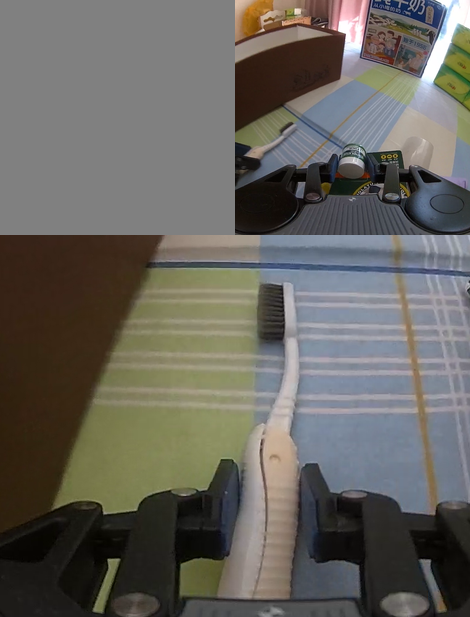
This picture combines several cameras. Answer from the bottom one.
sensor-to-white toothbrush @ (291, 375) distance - 186 millimeters.
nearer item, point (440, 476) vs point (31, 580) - Point (31, 580).
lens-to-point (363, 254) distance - 216 millimeters.
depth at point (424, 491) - 175 millimeters.
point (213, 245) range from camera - 223 millimeters.
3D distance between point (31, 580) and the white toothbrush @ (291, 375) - 139 millimeters.
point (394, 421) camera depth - 187 millimeters.
